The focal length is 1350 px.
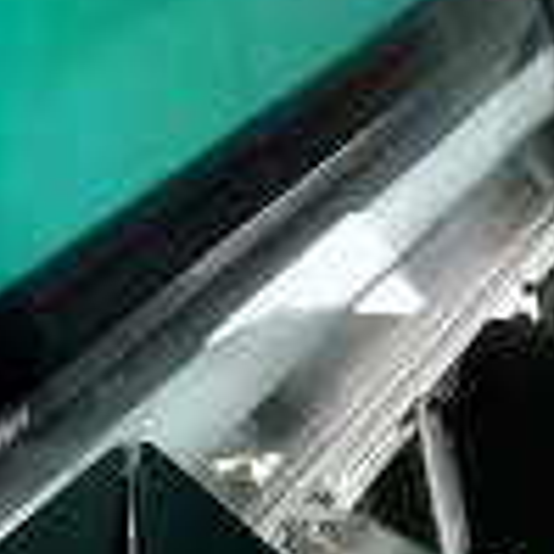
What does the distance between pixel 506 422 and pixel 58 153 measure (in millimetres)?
302

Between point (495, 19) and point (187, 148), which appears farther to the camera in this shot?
point (495, 19)

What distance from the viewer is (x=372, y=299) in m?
0.686

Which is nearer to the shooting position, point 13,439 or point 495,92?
point 13,439

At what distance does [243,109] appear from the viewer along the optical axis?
0.609 meters

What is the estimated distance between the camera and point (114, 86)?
53.4 centimetres

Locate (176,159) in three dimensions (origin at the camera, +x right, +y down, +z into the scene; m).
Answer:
(-0.043, -0.050, 0.571)

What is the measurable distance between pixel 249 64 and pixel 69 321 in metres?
0.160

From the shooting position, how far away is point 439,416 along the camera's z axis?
703 millimetres

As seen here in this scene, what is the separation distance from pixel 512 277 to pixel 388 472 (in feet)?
0.494

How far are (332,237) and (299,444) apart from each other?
9.8 cm

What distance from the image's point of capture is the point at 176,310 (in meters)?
0.569

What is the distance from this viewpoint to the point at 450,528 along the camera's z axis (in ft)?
2.365

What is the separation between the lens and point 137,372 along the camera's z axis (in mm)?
540

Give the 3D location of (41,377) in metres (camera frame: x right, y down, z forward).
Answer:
(-0.089, 0.039, 0.508)

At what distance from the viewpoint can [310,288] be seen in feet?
2.047

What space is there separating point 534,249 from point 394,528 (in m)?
0.200

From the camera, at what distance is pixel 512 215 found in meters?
0.832

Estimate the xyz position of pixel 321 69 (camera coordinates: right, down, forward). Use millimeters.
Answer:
(21, -101, 661)

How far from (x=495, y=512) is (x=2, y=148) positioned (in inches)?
14.26
